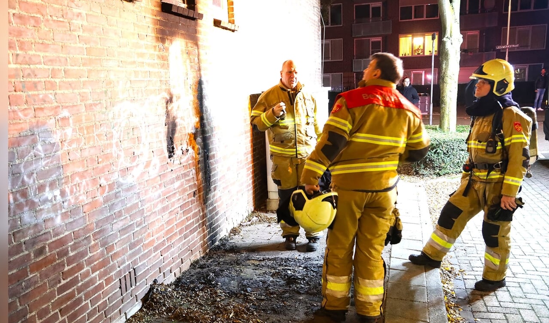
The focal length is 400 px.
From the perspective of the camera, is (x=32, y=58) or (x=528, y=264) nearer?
(x=32, y=58)

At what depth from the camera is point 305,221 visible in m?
3.37

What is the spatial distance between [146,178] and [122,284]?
1.01 m

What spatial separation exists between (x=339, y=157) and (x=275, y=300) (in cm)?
161

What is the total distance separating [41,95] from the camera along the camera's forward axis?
2.76 m

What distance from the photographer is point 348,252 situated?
3538 millimetres

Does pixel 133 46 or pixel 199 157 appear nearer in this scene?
pixel 133 46

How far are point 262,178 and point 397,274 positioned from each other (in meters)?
3.41

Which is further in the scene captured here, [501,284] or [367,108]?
[501,284]

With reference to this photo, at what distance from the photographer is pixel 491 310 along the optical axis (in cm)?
386

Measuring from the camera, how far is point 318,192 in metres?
3.50

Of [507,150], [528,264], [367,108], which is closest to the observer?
[367,108]

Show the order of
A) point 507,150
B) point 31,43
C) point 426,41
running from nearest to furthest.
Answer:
point 31,43, point 507,150, point 426,41

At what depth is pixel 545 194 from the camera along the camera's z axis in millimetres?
7797

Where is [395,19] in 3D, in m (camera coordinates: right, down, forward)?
(10.57, -12.43, 34.69)

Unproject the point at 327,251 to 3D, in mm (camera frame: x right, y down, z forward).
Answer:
(479, 815, 3596)

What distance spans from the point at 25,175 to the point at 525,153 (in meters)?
4.31

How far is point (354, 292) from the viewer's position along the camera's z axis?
3791 mm

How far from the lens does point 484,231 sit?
420cm

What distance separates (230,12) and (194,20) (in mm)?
1286

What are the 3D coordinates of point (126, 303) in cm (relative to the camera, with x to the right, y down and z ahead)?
(-136, 132, 371)

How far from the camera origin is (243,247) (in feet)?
17.7

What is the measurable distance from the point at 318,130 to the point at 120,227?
296 cm
